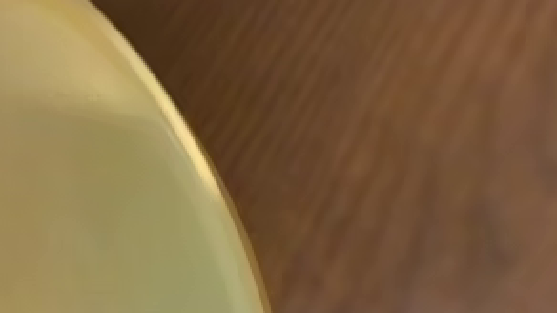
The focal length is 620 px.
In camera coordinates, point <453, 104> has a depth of 21.6cm.
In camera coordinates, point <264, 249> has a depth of 20.3cm.
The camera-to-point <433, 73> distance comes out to 21.8cm.
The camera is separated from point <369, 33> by 22.0cm.
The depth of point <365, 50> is 21.8cm.
